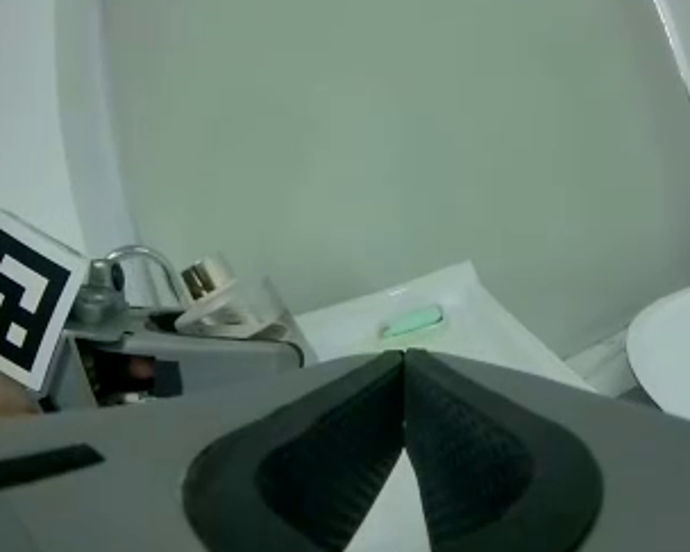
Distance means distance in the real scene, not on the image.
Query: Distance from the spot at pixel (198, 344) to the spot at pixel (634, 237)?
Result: 97.6 centimetres
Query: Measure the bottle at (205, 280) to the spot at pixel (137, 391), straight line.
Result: 7.8 centimetres
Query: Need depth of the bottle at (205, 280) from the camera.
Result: 22.5 centimetres
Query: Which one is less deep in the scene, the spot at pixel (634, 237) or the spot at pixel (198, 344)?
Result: The spot at pixel (198, 344)
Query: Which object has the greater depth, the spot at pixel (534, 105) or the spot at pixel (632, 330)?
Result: The spot at pixel (534, 105)
